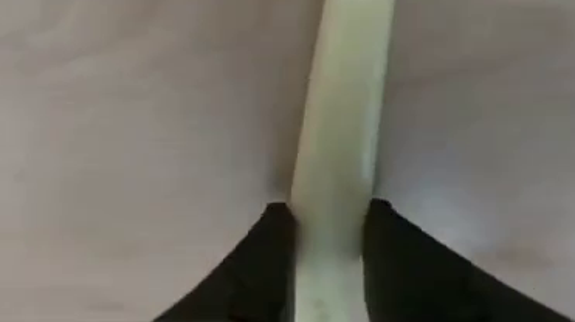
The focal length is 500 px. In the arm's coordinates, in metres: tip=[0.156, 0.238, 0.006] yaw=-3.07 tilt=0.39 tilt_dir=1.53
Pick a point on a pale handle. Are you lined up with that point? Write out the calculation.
Pale handle: at (340, 133)
Where the gripper would land: (323, 223)
Error right in the picture: about 0.001 m
Error up in the picture: about 0.025 m
Picture right, in the arm's axes = (cos(yaw), sin(yaw)) = (cos(-3.07), sin(-3.07)) = (-0.997, -0.072)
Picture up, in the arm's axes = (-sin(yaw), cos(yaw)) = (0.072, -0.997)
Move = error right * picture right + error up * picture up = 0.001 * (-0.997, -0.072) + 0.025 * (0.072, -0.997) = (0.001, -0.025) m
Goal = tip + move = (0.156, 0.238) + (0.001, -0.025) = (0.157, 0.213) m
Distance to move = sqrt(0.001^2 + (-0.025)^2) = 0.025 m
Lined up (within 0.02 m)? 0.025 >= 0.02, so no
